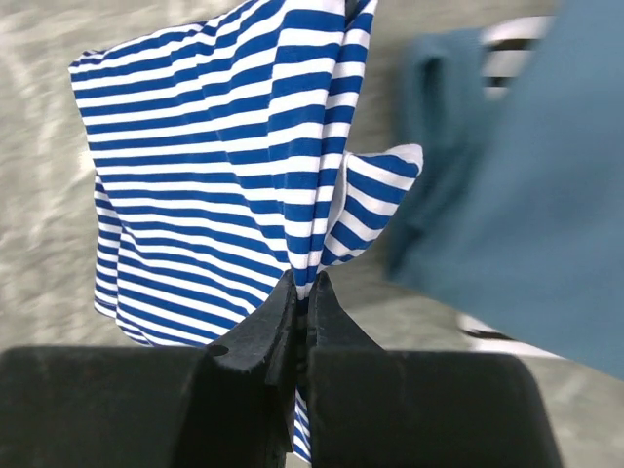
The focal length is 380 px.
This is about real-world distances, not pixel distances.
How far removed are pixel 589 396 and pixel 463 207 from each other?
176 millimetres

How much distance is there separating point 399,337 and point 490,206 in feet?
0.37

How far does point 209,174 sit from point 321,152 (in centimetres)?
8.7

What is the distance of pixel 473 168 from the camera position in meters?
0.20

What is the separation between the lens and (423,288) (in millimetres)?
218

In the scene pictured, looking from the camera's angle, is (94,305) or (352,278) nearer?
(352,278)

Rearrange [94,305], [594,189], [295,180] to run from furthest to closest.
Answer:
[94,305]
[594,189]
[295,180]

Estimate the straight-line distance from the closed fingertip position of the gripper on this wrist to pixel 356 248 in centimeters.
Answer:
2.3

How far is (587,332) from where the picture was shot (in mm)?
203

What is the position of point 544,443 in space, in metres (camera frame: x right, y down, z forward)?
(0.017, 0.016, 0.029)

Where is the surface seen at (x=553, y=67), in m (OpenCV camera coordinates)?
(0.115, -0.081, 0.186)

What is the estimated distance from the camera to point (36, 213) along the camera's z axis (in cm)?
26.3

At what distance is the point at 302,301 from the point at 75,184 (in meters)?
0.22

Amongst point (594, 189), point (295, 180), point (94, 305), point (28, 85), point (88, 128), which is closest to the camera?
point (295, 180)

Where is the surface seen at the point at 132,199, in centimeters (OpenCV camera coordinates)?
(-10.7, -1.9, 21.7)

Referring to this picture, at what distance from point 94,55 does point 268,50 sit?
0.13 metres

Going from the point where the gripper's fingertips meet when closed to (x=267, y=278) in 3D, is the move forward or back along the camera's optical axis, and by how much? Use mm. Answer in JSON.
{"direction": "forward", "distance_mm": 30}

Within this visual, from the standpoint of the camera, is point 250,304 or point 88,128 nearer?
point 250,304

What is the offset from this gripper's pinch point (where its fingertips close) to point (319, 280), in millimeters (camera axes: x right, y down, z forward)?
(5, -2, -21)

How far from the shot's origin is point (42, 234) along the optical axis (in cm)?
26.6

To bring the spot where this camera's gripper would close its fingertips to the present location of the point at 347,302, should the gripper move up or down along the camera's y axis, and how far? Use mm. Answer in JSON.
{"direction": "down", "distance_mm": 29}

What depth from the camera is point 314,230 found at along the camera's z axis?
0.415ft

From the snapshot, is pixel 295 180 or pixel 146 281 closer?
pixel 295 180

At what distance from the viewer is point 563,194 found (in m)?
0.19

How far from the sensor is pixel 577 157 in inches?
7.46

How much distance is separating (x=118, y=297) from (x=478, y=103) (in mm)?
242

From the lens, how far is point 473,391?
0.102 feet
